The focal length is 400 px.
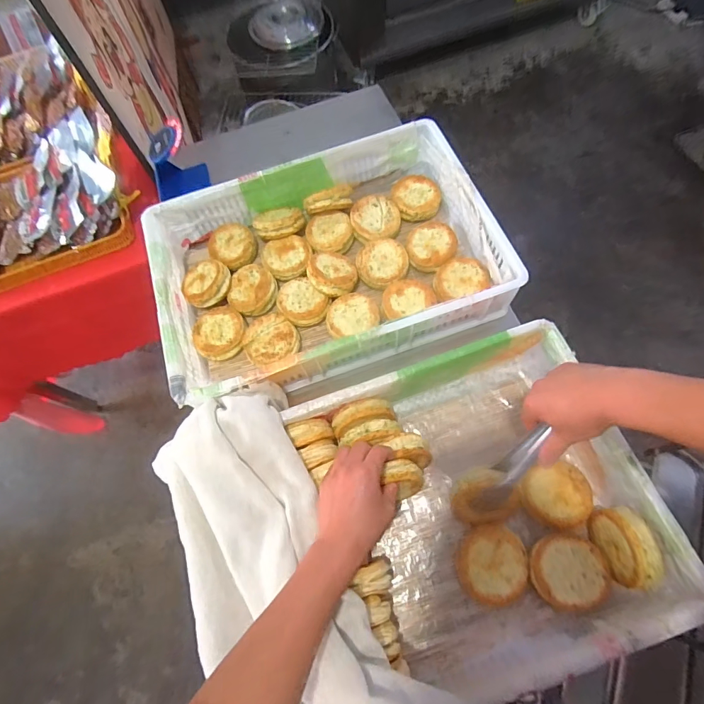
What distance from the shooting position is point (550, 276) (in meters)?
1.881

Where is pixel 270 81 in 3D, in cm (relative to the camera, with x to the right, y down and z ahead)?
(-36.4, -121.5, 181.7)

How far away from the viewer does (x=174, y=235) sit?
82.3cm

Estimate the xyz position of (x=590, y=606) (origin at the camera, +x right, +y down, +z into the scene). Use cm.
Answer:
(31.8, 34.0, 54.1)

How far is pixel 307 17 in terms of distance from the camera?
1.672m

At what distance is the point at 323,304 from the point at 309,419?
23.0 centimetres

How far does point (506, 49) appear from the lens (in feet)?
7.152

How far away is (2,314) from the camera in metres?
1.023

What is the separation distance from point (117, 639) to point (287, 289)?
1443 millimetres

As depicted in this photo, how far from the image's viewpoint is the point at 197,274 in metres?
0.793

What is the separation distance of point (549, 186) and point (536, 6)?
970 millimetres

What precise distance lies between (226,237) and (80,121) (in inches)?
22.18

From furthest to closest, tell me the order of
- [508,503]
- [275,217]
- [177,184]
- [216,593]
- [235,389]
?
[177,184], [275,217], [235,389], [508,503], [216,593]

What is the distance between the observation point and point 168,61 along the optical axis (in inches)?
68.77

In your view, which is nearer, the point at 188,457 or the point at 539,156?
the point at 188,457

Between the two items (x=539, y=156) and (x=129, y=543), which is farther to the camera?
(x=539, y=156)

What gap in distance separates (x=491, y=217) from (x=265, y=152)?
61.2 cm

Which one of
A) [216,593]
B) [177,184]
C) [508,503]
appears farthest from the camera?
[177,184]

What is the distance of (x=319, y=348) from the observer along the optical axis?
0.633 m

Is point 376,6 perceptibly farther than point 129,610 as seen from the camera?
Yes

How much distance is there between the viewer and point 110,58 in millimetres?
918

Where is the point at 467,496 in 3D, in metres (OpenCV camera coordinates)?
(0.162, 0.202, 0.566)

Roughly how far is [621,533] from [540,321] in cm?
30.3
